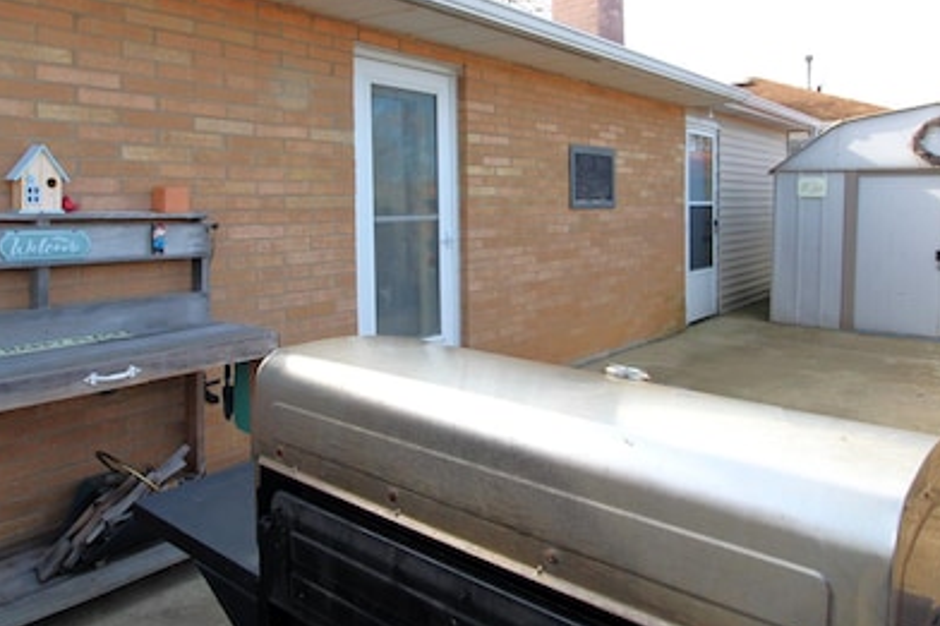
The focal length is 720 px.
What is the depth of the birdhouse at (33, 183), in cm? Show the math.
Edges: (38, 143), (38, 213)
Actual size ~ 28.7 cm
Size in the image = 213 - 143 = 70 px
Distance from the camera = focal length * actual size / size in the image = 720 * 28.7 / 70 = 295.2 cm
